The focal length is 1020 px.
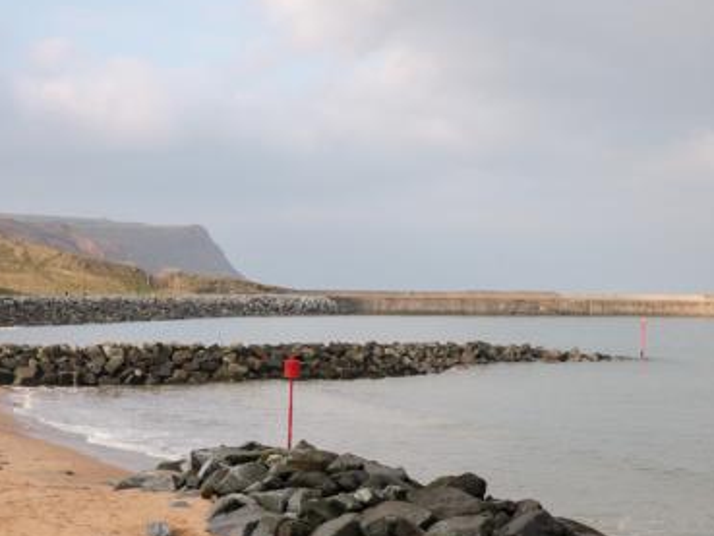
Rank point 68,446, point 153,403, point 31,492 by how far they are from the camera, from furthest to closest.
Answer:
point 153,403, point 68,446, point 31,492

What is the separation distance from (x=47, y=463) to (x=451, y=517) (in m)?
9.35

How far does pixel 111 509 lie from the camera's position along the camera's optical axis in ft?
52.6

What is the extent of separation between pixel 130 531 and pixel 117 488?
353 cm

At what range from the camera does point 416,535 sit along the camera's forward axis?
14502 millimetres

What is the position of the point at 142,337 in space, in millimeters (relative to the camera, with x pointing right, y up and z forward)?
(-15918, -5197, 74528)

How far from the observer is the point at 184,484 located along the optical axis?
18.5 meters

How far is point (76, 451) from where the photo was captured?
2341 cm

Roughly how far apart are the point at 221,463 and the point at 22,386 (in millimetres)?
23342

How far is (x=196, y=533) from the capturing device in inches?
597

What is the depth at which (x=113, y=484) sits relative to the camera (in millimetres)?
18771

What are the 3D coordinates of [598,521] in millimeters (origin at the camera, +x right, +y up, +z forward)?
(4492, -4728, 18839)

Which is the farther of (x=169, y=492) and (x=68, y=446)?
(x=68, y=446)

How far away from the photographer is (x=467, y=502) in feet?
53.8

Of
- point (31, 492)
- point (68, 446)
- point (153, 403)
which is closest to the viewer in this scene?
point (31, 492)

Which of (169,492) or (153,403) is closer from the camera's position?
(169,492)

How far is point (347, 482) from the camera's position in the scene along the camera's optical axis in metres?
17.8

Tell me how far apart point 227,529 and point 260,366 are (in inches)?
1271

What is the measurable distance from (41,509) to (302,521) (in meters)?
4.03

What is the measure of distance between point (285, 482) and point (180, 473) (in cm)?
251

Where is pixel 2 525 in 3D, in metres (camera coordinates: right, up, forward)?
(-4.98, -3.62, 13.94)

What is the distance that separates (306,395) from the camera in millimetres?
40747
